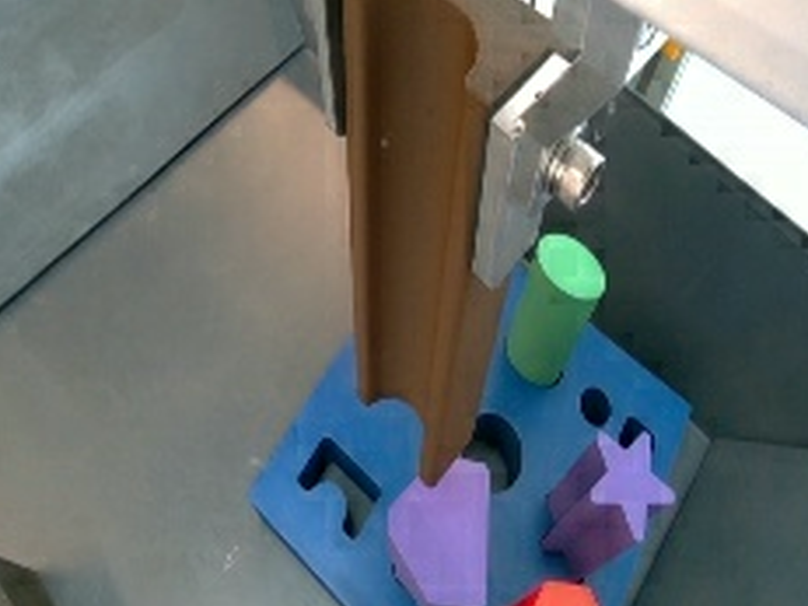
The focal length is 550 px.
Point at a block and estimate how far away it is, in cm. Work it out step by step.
Pixel: (435, 537)
Edge pixels: (390, 539), (487, 539)
Apparent span = 487 − 390 = 97 px
Real span ≈ 4.7 cm
Depth = focal length × real span / apparent span = 550 × 4.7 / 97 = 26.6 cm
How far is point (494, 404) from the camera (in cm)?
39.6
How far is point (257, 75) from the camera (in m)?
0.572
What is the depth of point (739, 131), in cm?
47.0
